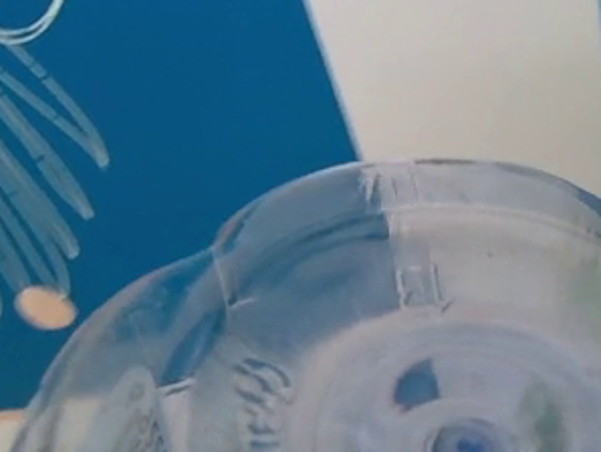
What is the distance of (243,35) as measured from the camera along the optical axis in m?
0.366

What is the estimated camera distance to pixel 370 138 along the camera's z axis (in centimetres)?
38.2

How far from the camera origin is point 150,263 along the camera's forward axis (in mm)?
469

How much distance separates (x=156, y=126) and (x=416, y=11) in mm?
145

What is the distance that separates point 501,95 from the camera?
0.352 metres

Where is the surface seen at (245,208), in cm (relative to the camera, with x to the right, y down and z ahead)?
(-2.8, -0.9, 42.8)

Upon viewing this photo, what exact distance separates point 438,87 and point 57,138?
0.198 m

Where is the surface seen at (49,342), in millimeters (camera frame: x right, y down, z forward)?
(-157, 74, 533)

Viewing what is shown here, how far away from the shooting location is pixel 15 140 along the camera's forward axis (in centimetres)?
43.5

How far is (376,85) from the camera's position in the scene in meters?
0.365

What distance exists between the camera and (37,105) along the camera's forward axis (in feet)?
1.369

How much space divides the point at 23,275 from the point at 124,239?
0.258 feet

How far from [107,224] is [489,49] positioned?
0.233 m

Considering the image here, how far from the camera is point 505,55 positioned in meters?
0.340

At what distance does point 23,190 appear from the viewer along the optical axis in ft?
1.492

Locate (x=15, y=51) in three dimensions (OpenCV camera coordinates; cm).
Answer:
(-13.2, -8.2, 40.0)
